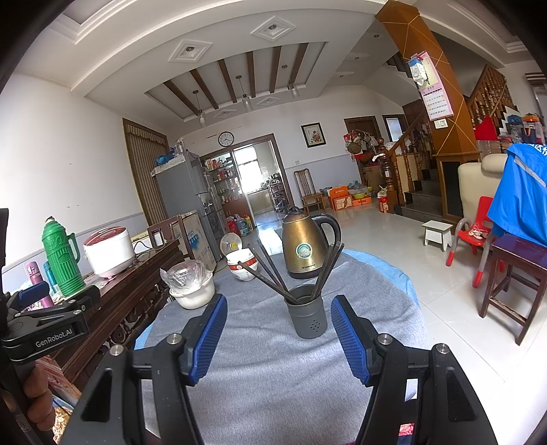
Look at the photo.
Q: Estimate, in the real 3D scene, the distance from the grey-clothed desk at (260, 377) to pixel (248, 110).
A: 3.6 metres.
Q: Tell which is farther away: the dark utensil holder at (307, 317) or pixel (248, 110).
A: Pixel (248, 110).
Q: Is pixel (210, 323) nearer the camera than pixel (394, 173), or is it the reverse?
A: Pixel (210, 323).
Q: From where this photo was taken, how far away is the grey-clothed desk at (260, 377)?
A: 0.4 metres.
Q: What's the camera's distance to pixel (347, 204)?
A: 4.2 metres.
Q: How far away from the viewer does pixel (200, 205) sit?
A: 2.9 metres.
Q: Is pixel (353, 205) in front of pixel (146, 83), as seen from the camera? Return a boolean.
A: False
